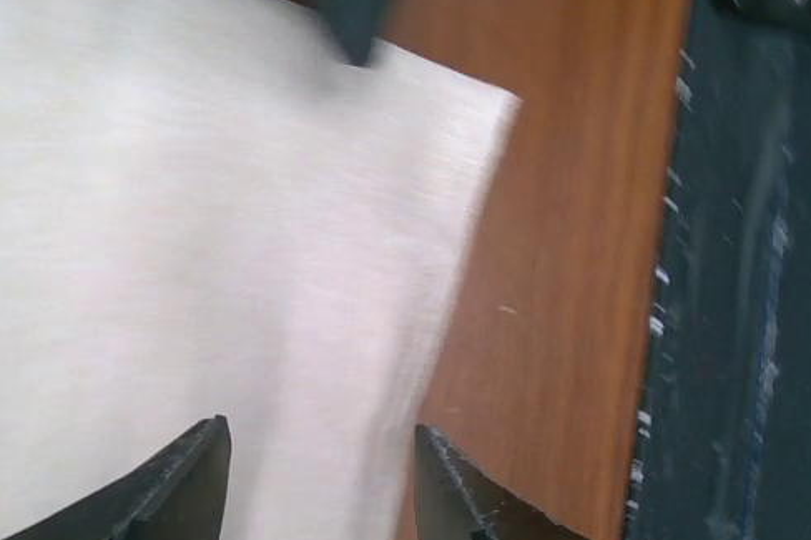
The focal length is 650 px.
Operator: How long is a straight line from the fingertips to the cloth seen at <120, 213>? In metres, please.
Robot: ~0.128 m
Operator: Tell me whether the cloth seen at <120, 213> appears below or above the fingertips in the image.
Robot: above
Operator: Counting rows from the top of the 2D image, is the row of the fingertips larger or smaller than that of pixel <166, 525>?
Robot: smaller
